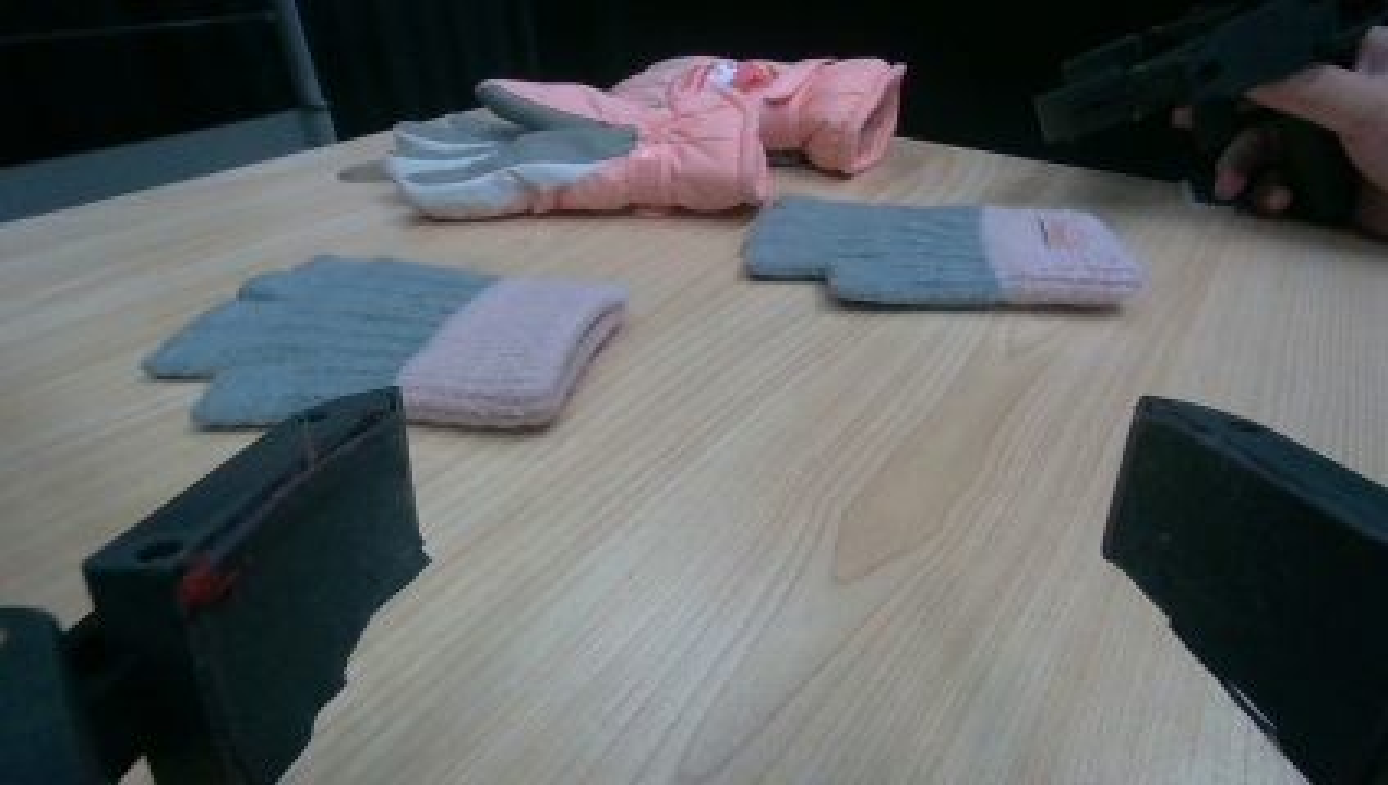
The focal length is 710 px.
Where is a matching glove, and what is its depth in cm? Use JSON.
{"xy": [335, 328], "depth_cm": 25.5}
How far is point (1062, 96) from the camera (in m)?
0.353
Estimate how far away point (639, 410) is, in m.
0.226
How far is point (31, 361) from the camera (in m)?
0.257
